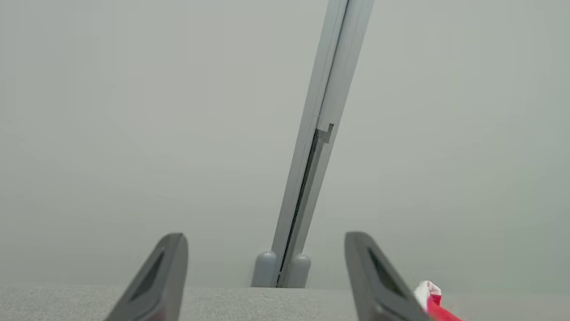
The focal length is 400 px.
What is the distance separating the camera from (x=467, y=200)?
0.825m

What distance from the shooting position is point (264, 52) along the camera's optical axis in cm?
63.8

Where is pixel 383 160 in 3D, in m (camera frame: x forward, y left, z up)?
(0.749, -0.182, -0.002)

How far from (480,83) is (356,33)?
0.857 ft

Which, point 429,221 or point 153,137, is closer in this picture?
point 153,137

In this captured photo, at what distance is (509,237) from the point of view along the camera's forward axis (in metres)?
0.888

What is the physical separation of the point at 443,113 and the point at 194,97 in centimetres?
44.7

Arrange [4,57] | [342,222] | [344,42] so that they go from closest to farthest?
[4,57]
[344,42]
[342,222]

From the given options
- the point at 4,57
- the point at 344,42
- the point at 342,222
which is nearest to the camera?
the point at 4,57

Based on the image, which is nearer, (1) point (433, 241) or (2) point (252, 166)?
(2) point (252, 166)

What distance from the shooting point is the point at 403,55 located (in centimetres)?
69.5

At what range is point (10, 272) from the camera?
0.640 m

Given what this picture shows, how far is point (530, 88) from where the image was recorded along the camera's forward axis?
2.537 feet

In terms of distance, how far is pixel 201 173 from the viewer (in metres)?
0.672

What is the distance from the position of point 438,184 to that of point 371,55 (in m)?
0.296

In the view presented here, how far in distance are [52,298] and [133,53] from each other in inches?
14.76

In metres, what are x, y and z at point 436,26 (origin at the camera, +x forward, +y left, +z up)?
(0.693, -0.250, 0.219)

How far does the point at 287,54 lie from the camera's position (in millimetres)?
648

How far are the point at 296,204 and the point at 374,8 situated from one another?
35.4cm

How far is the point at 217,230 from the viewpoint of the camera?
2.337 feet

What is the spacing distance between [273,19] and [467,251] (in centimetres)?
64.2

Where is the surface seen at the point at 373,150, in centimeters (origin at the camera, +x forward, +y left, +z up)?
(73.8, -16.1, 1.6)

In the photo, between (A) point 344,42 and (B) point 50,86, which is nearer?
(B) point 50,86
